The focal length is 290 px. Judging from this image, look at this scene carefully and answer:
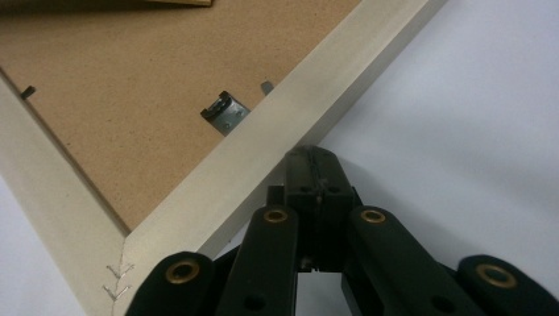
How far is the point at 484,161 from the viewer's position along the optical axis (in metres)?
0.131

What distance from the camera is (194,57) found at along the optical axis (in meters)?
0.180

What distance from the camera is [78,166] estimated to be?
6.31 inches

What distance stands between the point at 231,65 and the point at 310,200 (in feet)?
0.396

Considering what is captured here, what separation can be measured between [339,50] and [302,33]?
38mm

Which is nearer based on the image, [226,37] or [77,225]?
[77,225]

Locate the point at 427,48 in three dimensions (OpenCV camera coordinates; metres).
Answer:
(0.080, -0.059, 0.153)

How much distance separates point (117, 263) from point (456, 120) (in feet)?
0.539

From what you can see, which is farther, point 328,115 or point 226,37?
point 226,37

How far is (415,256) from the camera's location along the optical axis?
5.6cm

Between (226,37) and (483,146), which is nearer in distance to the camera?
(483,146)

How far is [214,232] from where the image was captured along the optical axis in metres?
0.105

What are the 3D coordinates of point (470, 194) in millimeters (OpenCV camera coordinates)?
(85, 16, 127)

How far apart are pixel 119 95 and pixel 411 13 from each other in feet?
0.574

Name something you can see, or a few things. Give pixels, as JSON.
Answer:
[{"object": "small metal hanger clip", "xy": [224, 113]}]

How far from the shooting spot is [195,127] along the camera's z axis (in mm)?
156

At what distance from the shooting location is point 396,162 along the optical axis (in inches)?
5.44

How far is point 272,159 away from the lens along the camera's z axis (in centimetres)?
11.5
